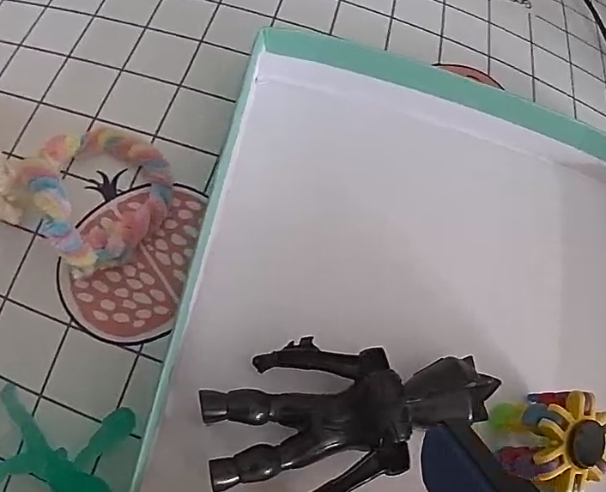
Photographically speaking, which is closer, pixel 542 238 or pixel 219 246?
pixel 219 246

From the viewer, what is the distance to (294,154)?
0.217 m

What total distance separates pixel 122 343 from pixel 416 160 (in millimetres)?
144

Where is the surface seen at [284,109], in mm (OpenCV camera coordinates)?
(-7, -59, 223)

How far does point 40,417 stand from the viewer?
167 mm

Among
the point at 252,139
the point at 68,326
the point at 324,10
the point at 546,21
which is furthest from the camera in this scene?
the point at 546,21

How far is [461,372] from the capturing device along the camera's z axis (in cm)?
17.4

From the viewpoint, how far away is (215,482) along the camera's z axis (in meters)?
0.149

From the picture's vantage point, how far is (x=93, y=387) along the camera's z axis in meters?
0.175

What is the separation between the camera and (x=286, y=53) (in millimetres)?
216

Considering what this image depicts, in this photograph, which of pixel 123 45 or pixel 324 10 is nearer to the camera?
pixel 123 45

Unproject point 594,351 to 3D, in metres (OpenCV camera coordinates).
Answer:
(0.137, 0.046, 0.214)

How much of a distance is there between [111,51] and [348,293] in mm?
155

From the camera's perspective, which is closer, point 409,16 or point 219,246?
point 219,246

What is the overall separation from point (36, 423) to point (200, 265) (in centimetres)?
8.4

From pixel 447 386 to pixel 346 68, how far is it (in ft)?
0.447

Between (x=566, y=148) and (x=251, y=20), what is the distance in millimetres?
168

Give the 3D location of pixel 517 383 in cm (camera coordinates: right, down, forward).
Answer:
(9.1, 5.5, 20.2)

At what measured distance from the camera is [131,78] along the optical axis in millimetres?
222

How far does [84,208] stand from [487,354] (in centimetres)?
17.3

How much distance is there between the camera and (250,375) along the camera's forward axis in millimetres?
184

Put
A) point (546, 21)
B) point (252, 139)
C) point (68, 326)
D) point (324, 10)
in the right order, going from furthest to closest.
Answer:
point (546, 21) → point (324, 10) → point (252, 139) → point (68, 326)

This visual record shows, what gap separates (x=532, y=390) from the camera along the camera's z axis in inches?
7.98
